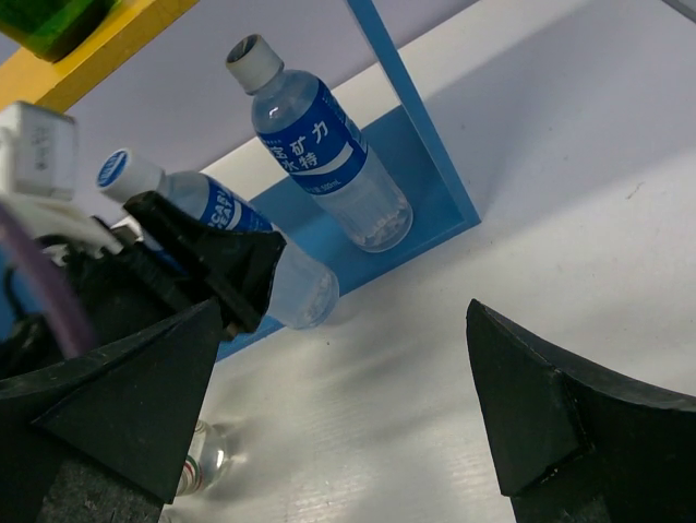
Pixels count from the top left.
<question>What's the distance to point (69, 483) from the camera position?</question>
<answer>8cm</answer>
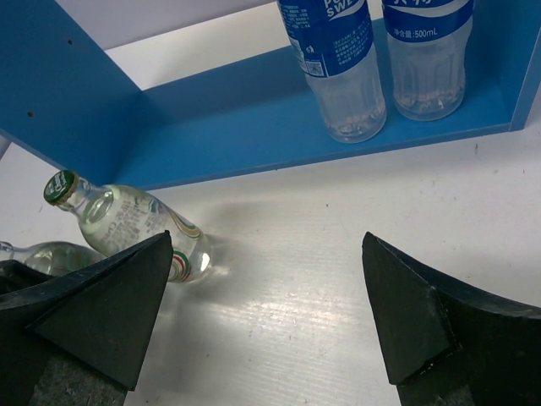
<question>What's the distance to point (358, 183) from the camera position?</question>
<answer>34cm</answer>
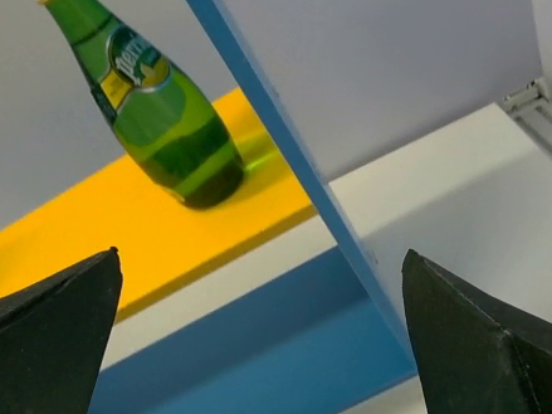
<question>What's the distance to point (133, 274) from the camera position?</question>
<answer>37cm</answer>
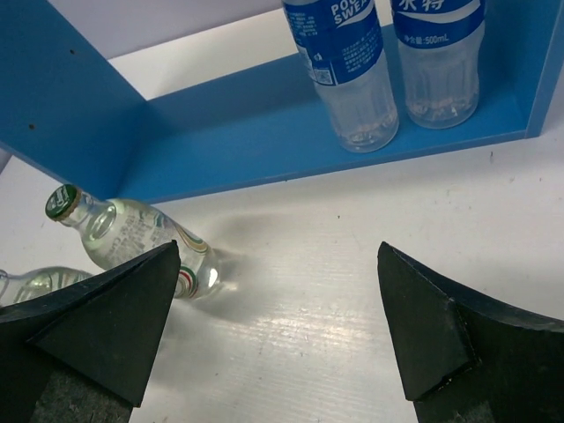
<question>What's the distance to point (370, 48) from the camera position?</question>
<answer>26cm</answer>
